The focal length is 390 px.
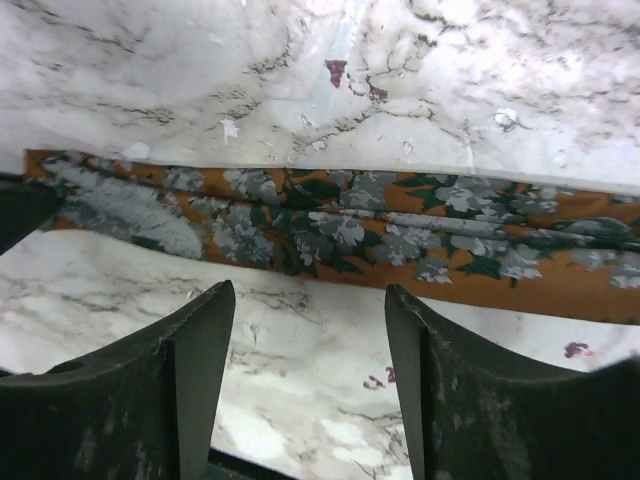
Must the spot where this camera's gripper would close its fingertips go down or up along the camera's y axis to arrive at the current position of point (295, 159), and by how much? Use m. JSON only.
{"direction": "up", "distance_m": 0.052}

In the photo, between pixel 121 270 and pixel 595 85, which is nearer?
pixel 595 85

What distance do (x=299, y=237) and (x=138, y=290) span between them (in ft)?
0.298

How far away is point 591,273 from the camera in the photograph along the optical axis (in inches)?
5.53

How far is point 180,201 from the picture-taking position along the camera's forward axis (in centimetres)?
15.3

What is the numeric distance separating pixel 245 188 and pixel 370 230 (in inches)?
2.03

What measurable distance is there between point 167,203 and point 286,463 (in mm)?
161

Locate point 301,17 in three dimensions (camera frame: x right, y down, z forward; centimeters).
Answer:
(-0.7, -7.7, 13.3)

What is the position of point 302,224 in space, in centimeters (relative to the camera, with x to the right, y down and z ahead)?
(-0.8, -0.7, 14.9)

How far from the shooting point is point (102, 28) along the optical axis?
14.3 centimetres

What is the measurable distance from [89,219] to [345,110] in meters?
0.114

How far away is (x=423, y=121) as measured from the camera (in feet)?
0.461

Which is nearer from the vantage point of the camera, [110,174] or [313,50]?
[313,50]

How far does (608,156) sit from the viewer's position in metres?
0.137

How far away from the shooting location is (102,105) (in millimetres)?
154

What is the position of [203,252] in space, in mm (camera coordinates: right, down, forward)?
(-49, 4, 160)

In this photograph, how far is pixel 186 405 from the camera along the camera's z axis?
0.101 metres

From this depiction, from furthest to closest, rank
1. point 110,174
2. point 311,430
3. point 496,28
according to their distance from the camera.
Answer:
1. point 311,430
2. point 110,174
3. point 496,28

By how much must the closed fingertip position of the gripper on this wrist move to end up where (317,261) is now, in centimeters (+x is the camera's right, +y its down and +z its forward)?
(0.4, -1.2, 0.5)

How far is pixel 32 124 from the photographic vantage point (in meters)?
0.161

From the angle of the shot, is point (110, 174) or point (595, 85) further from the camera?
point (110, 174)

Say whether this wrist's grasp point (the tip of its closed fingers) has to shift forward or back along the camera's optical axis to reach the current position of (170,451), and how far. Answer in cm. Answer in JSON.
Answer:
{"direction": "back", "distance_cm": 5.9}

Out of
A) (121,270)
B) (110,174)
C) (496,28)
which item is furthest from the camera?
(121,270)

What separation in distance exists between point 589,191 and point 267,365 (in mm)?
157

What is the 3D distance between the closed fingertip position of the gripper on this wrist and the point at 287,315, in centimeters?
3.7

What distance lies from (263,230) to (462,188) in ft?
0.251

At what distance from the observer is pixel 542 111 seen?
0.440 feet
